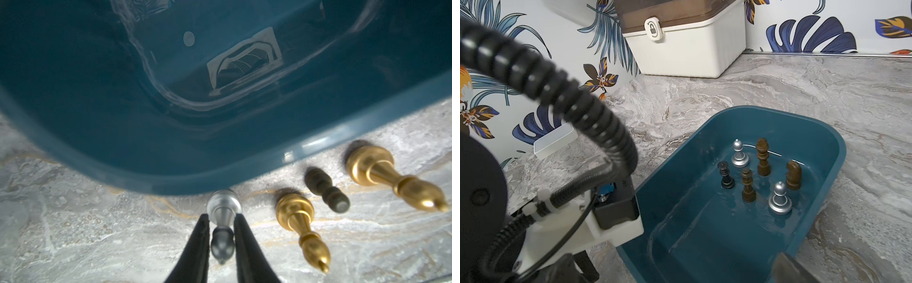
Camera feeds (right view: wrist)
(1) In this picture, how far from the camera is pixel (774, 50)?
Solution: 60.9 cm.
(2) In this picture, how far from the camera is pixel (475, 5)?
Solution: 46.6 cm.
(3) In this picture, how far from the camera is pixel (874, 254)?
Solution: 20.5 cm.
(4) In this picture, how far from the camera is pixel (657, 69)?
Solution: 64.4 cm.
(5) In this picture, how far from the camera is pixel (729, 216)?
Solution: 26.7 cm.
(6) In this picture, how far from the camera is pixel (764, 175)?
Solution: 29.5 cm.
